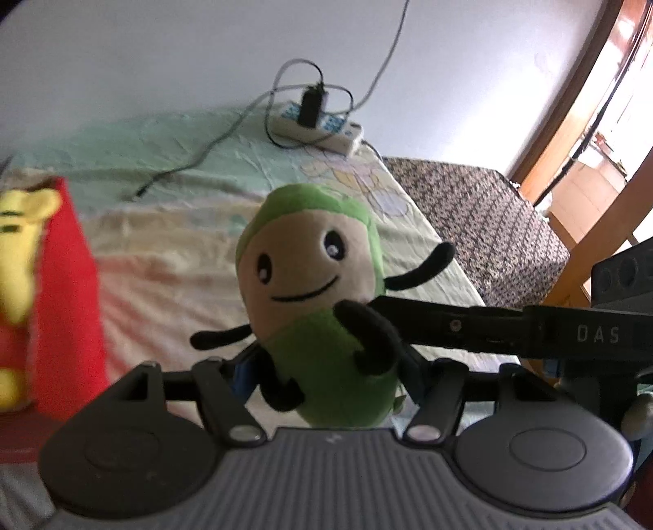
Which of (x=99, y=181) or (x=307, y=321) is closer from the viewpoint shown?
(x=307, y=321)

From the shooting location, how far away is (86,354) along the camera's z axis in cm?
16.3

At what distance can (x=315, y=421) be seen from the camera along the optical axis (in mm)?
104

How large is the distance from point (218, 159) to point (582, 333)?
473mm

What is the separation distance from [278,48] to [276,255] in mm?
560

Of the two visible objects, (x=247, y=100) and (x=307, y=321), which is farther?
(x=247, y=100)

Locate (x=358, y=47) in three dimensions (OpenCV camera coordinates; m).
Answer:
(0.046, -0.476, 0.518)

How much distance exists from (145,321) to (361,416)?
0.235 m

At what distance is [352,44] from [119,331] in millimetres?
645

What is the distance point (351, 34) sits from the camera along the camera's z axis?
48.7cm

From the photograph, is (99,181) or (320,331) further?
(99,181)

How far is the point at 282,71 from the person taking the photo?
1.677ft

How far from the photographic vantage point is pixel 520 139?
0.953 m

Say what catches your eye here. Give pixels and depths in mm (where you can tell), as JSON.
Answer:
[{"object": "yellow plush", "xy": [21, 253]}, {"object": "pale patterned bed sheet", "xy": [184, 253], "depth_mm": 300}]

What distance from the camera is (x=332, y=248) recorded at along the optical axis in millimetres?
111

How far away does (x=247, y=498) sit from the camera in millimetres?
40

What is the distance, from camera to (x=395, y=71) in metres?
0.599

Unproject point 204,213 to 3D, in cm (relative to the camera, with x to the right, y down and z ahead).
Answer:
(-16.1, -7.1, 34.2)
